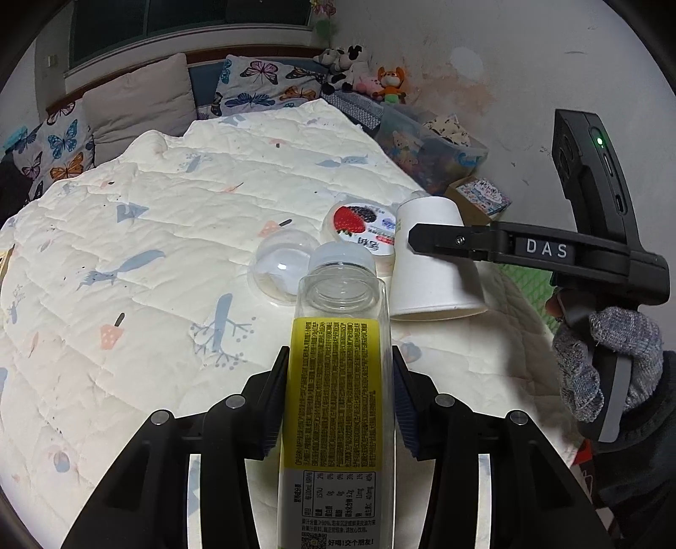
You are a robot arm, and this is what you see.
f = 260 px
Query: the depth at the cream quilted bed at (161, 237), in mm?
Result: 213 mm.
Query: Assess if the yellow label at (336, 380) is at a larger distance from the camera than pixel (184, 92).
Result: Nope.
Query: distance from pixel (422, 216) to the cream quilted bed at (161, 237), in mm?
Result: 240 mm.
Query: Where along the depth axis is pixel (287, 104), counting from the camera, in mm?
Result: 1125 mm.
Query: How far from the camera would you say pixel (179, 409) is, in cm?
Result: 13.6 cm.
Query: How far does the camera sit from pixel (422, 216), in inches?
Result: 7.1 in.
